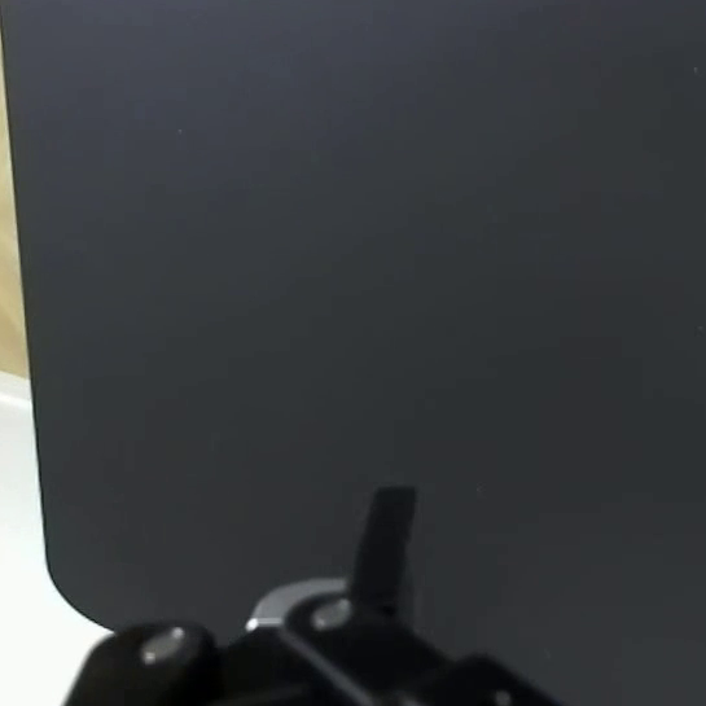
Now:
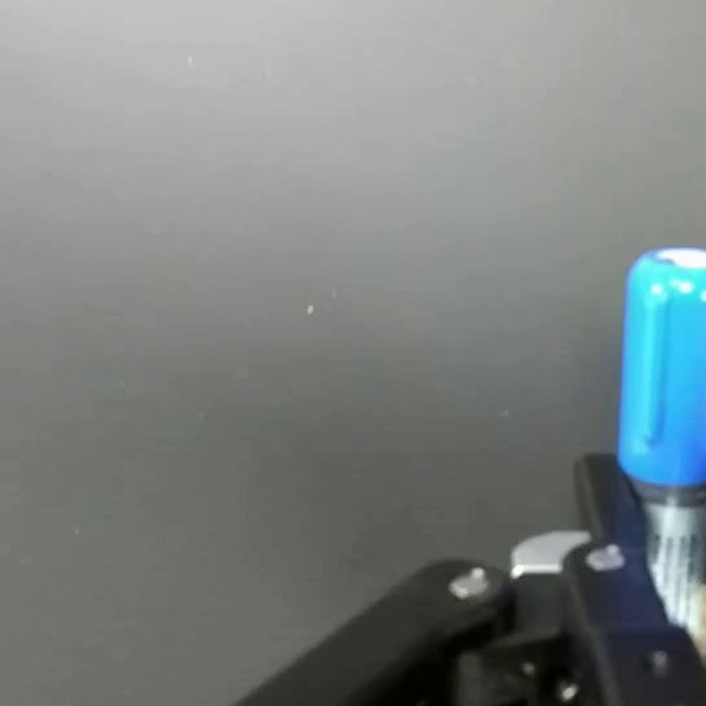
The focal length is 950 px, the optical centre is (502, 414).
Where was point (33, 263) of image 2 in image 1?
[556, 332]
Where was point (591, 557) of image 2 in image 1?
on the gripper
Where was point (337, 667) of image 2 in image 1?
on the gripper
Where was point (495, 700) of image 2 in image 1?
on the gripper
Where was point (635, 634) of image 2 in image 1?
on the gripper
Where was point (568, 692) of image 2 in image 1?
on the gripper
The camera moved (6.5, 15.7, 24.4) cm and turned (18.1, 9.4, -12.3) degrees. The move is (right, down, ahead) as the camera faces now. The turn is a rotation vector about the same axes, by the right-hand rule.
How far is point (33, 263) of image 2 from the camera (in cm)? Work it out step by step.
Match in image 1: (556, 332)
Lens distortion: small
Corrected for the turn = (556, 332) rotated by (-18.1, -9.4, 12.3) degrees = (383, 632)
Shift in y = 632 - 263 = 369 px
Pixels from centre = 632 - 414 = 218 px
Depth = (focal length × move down - pixels from centre × move ahead) / shift = (950 × 15.7 - 218 × 24.4) / 369 = (14915 - 5319.2) / 369 = 9595.8 / 369 = 26.0 cm
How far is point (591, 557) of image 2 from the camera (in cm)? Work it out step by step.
Match in image 1: it moves with the camera, so can't triangulate
Depth by eye ≈ 12.9 cm
